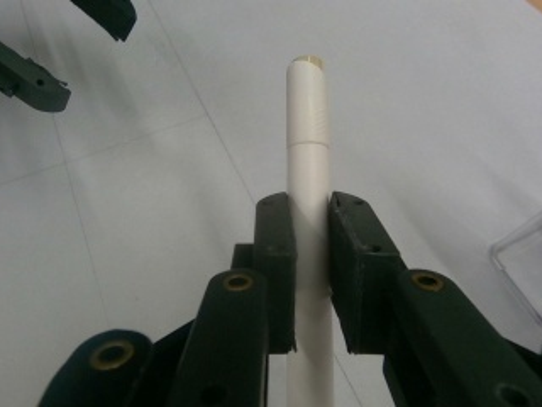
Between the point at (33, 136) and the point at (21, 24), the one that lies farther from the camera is the point at (21, 24).
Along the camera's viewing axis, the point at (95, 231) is 202 mm out.
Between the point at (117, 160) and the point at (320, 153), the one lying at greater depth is the point at (117, 160).
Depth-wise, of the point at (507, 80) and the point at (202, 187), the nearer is the point at (202, 187).
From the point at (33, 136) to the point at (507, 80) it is 330 mm.
